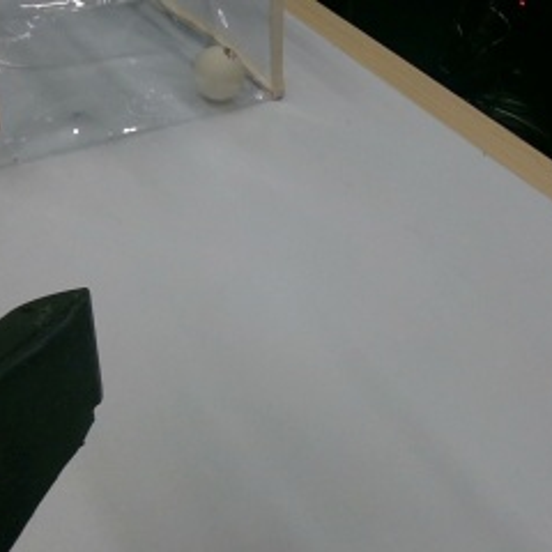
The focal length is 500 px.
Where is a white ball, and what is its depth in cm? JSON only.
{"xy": [219, 72], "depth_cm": 38.0}
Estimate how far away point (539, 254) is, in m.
0.346
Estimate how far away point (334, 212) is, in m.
0.338
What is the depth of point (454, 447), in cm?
24.1
